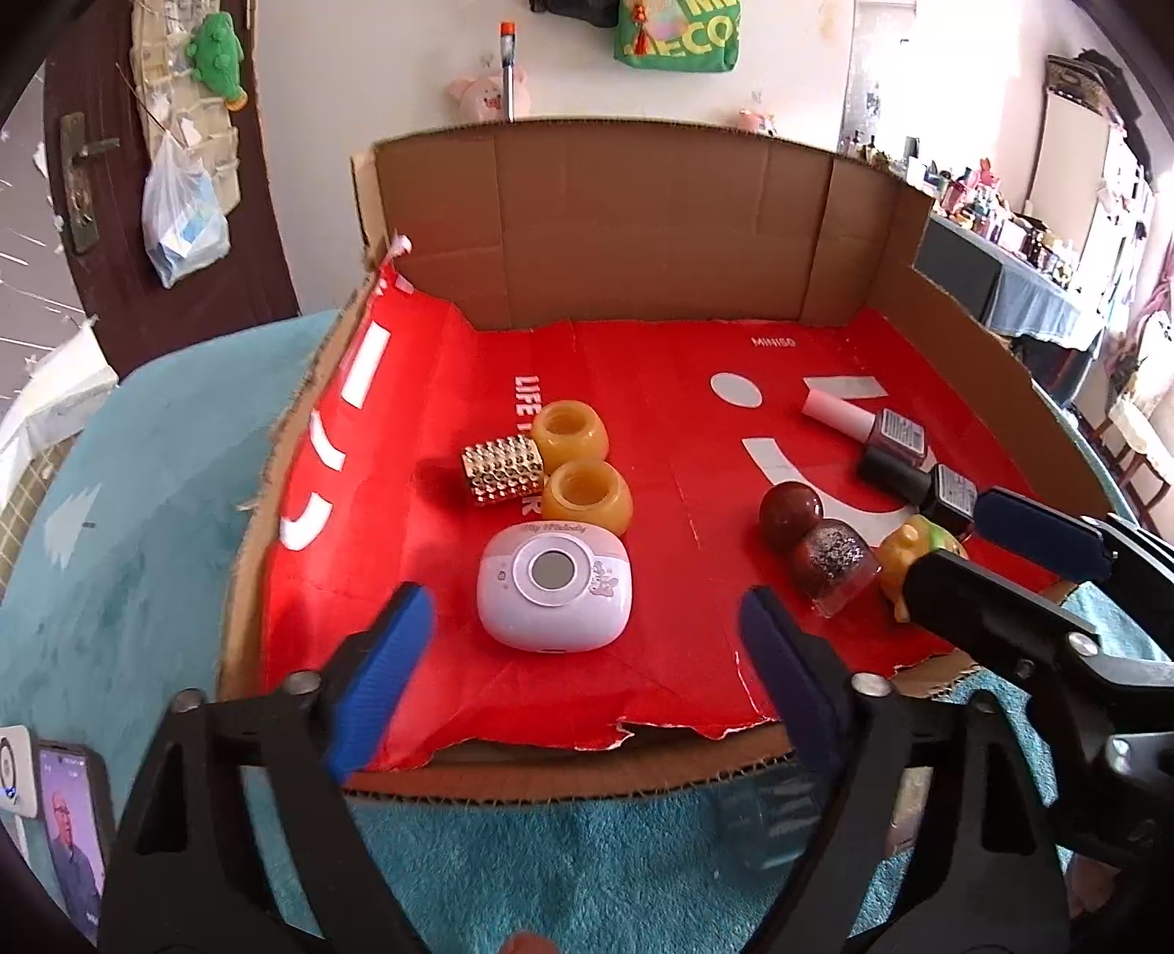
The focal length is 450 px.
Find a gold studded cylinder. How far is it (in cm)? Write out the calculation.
Pixel: (503, 468)
Edges: (466, 477), (541, 461)
Apparent size = √((541 - 466)² + (477 - 461)²) = 77 px
Physical size ≈ 3.0 cm
Distance from the camera = focal length × physical size / apparent size = 450 × 3.0 / 77 = 17.5 cm
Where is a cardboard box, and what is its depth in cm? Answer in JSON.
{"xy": [797, 233], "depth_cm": 25.3}
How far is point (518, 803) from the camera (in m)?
0.083
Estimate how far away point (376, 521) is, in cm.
15.5
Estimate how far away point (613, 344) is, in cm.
27.4
